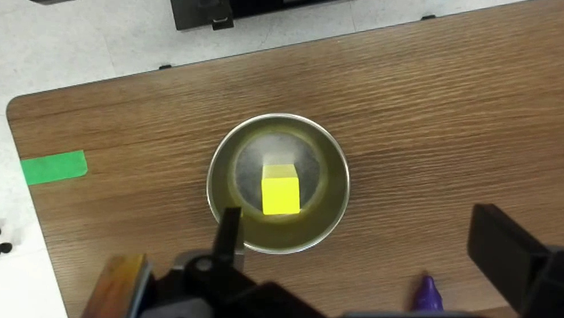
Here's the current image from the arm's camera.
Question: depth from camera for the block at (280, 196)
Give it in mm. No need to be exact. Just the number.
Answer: 321

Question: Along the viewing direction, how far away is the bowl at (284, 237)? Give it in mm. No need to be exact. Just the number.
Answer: 371

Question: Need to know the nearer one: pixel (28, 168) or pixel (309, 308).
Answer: pixel (309, 308)

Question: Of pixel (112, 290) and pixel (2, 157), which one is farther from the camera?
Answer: pixel (2, 157)

